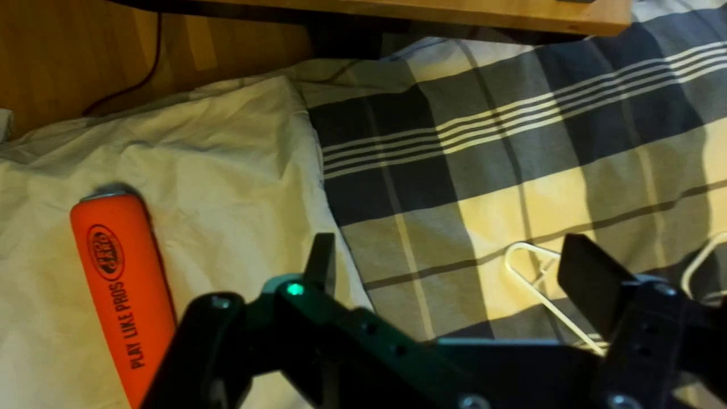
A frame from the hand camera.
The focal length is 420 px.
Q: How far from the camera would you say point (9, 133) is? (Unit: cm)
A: Estimated at 113.9 cm.
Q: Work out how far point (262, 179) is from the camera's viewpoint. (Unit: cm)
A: I'd estimate 50.7 cm.
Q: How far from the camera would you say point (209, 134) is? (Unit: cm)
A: Around 52.9 cm.
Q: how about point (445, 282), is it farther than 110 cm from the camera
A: Nope.
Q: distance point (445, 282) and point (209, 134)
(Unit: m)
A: Straight line: 0.349 m.
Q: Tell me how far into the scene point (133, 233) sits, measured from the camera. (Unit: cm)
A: Roughly 47.6 cm from the viewpoint.
